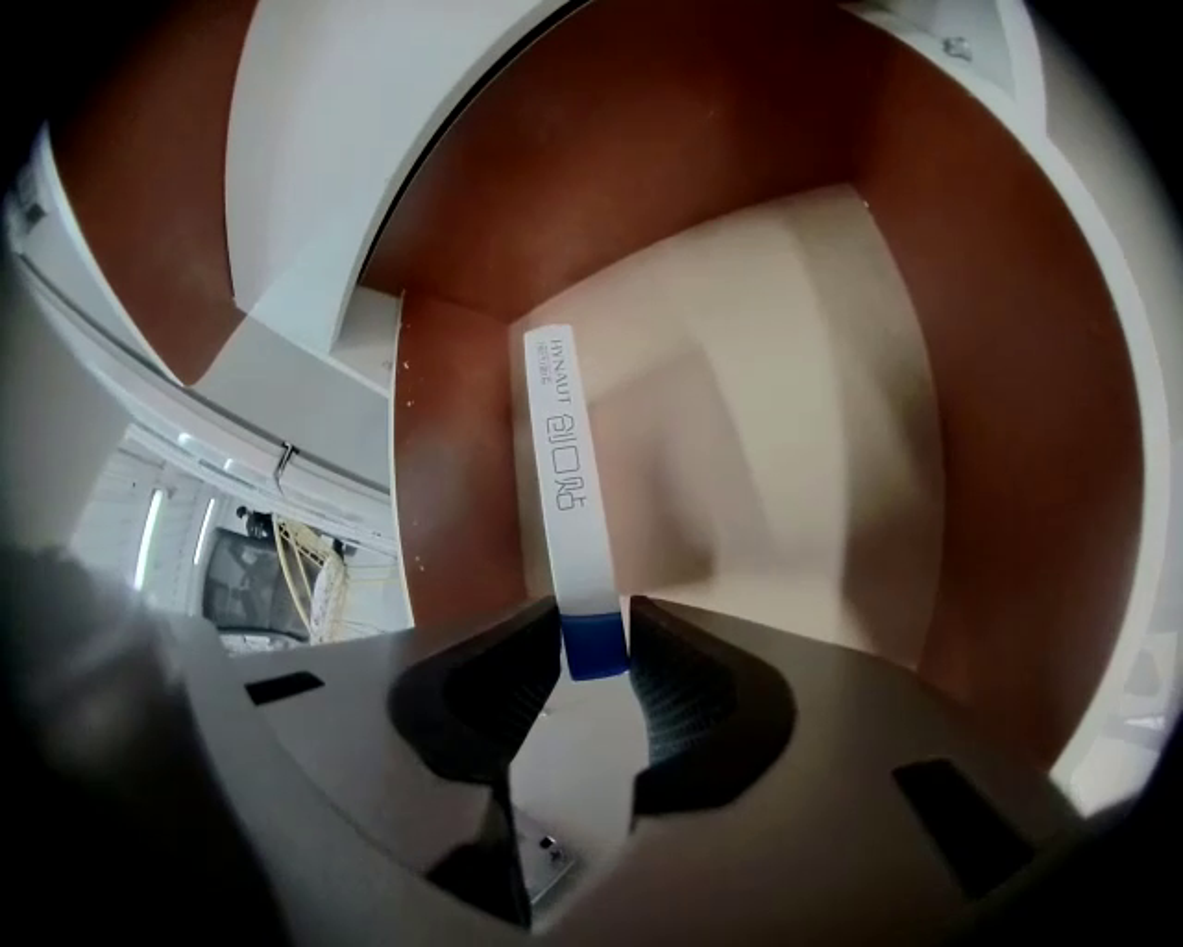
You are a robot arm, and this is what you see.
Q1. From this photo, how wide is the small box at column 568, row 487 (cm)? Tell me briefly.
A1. Something like 2.1 cm.

